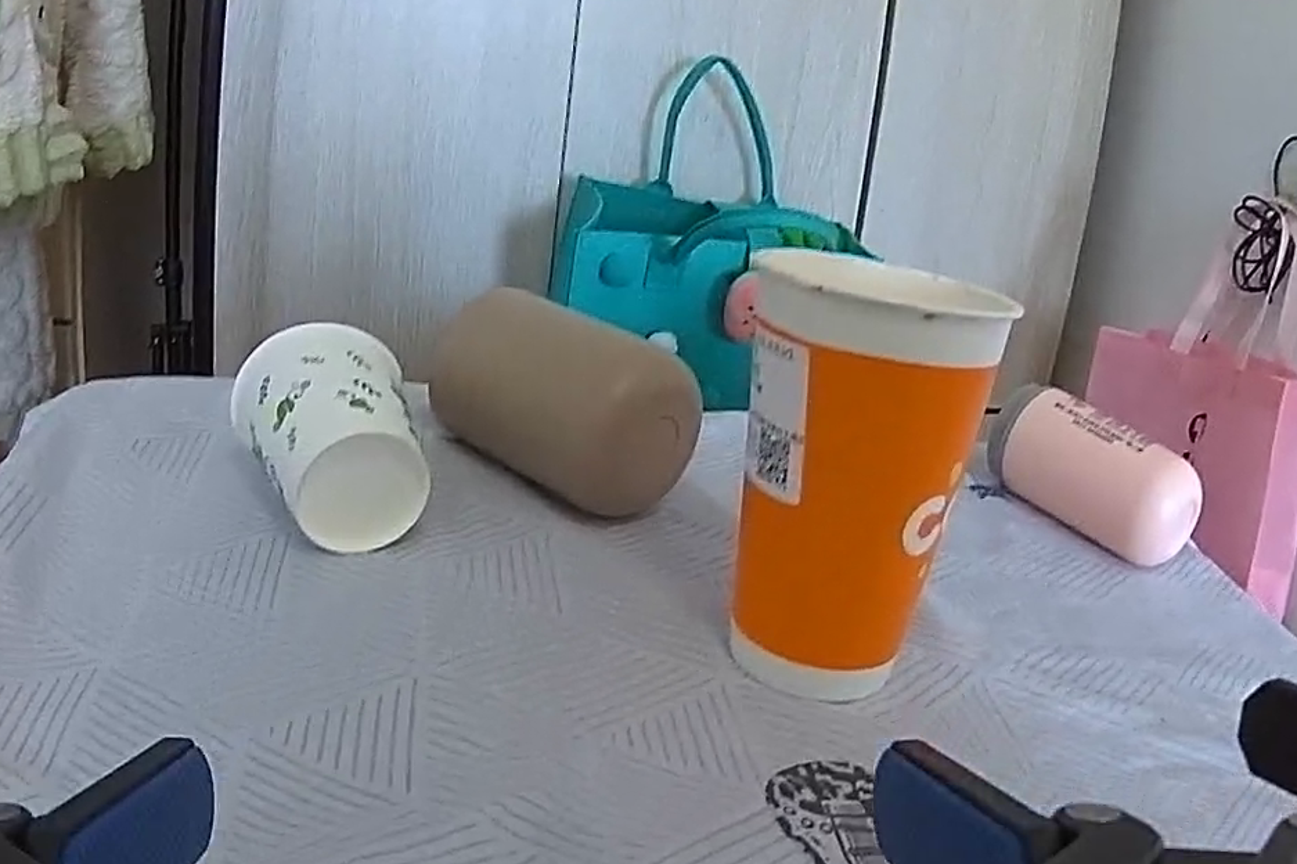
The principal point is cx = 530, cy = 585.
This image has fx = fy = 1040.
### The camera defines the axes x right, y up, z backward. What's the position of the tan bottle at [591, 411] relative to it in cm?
(2.4, 3.7, -40.2)

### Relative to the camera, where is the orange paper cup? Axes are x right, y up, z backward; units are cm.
(9.4, 4.0, -27.5)

